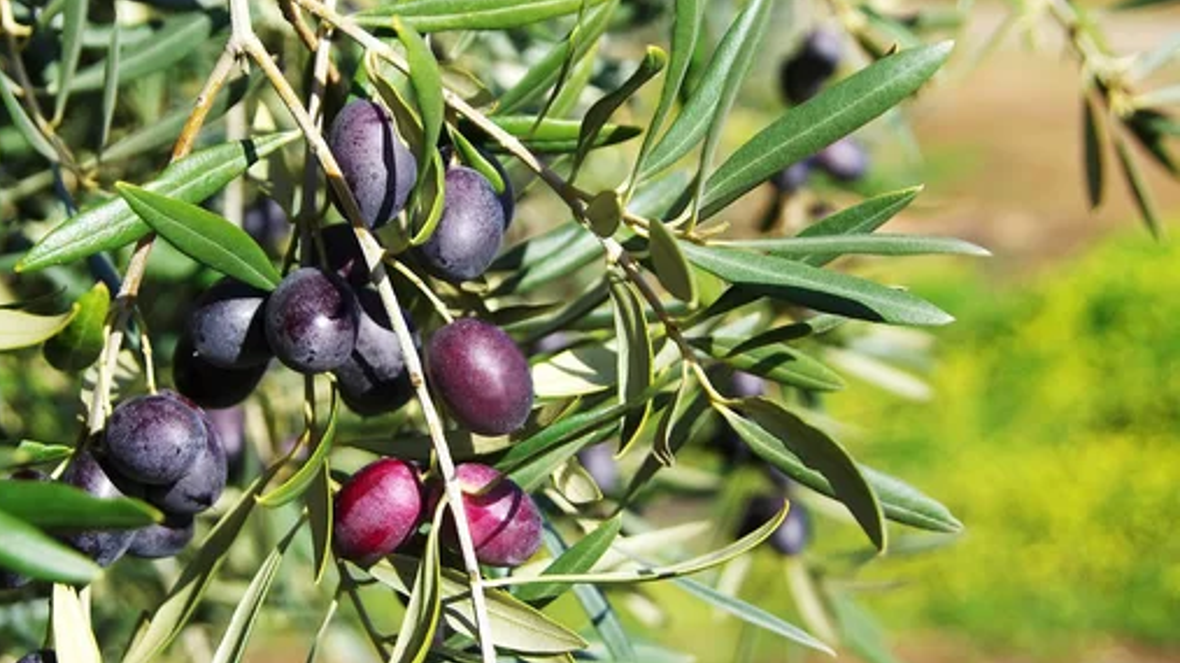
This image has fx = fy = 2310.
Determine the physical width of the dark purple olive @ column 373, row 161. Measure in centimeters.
1.3 cm
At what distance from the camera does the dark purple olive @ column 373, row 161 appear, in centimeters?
43.6 cm
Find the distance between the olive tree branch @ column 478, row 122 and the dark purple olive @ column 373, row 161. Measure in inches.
0.9 in
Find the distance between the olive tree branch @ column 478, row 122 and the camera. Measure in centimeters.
44.3 cm
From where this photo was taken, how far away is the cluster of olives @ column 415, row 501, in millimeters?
450 mm
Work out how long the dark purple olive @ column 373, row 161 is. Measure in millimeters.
23 mm
